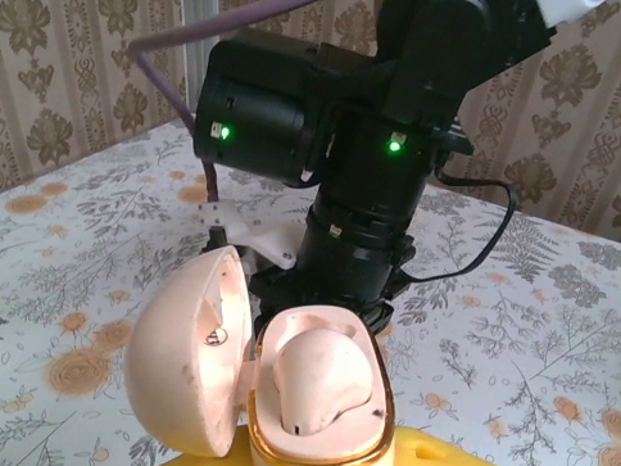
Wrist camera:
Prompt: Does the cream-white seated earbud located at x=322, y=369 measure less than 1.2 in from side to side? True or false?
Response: true

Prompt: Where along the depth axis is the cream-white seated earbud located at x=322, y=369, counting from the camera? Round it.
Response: 7 cm

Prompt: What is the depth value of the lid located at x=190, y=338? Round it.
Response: 6 cm

